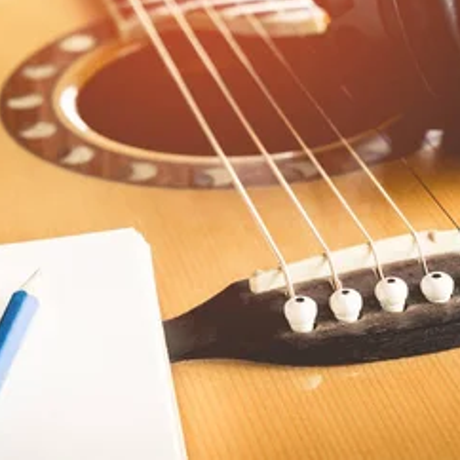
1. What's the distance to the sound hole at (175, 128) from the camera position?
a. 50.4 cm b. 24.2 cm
a
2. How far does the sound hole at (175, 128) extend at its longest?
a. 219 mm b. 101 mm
b
